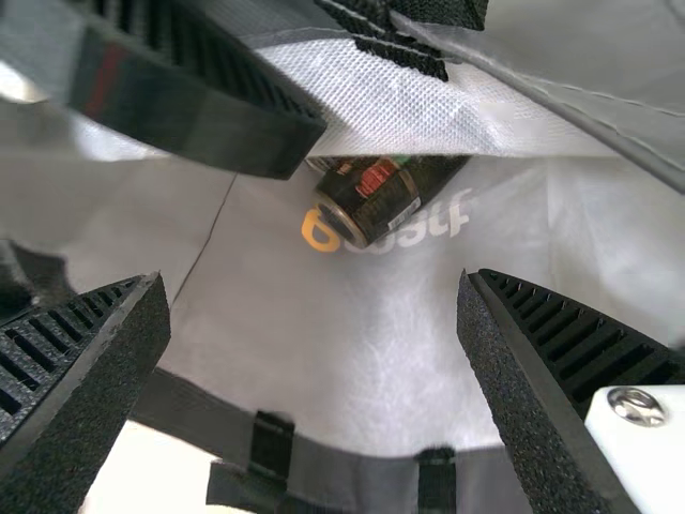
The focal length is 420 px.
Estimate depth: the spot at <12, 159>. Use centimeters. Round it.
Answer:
Approx. 15 centimeters
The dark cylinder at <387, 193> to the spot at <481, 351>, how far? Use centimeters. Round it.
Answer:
Approx. 21 centimeters
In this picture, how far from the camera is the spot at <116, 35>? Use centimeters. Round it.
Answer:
Approx. 9 centimeters
